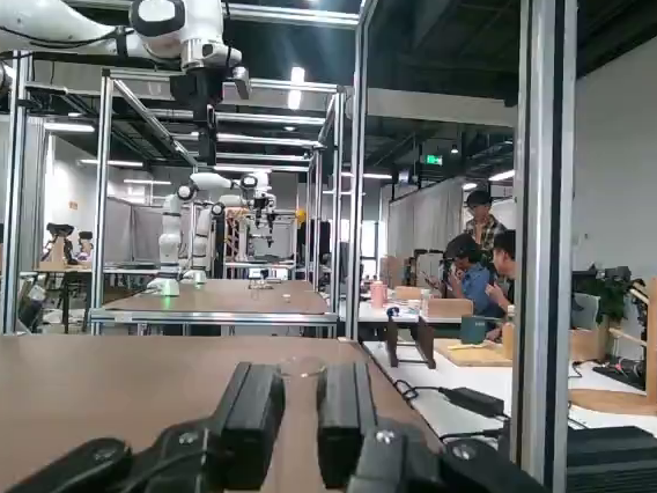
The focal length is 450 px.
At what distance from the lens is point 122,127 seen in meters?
5.660

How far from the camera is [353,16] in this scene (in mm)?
1649

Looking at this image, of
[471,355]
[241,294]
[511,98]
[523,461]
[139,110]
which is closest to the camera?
[523,461]

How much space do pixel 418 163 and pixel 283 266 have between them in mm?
2378

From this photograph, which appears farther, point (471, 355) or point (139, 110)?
point (139, 110)

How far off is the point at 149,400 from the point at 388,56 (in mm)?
4736

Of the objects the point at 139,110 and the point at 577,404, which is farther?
the point at 139,110

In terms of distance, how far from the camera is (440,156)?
6.348 metres

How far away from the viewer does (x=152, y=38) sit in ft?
3.019

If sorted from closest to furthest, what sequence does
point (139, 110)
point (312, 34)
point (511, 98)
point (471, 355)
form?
point (471, 355) < point (139, 110) < point (312, 34) < point (511, 98)

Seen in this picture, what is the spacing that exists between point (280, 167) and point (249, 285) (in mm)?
1469

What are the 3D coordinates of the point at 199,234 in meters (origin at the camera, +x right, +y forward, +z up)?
(-1.079, 3.756, 0.101)

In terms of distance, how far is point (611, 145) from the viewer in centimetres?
439.0

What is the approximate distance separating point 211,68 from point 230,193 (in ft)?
8.647

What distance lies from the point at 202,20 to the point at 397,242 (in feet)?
17.773

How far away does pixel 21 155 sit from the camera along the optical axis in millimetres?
1549

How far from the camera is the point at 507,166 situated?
20.674 feet

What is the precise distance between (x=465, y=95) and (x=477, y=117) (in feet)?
0.978

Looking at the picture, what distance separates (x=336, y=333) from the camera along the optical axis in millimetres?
2230

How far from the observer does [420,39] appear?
170.11 inches

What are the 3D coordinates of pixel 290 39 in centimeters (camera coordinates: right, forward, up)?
(-36.2, 432.0, 199.9)

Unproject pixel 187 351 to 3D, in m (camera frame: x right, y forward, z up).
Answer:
(-0.425, 1.354, -0.318)

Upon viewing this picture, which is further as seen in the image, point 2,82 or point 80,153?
point 80,153
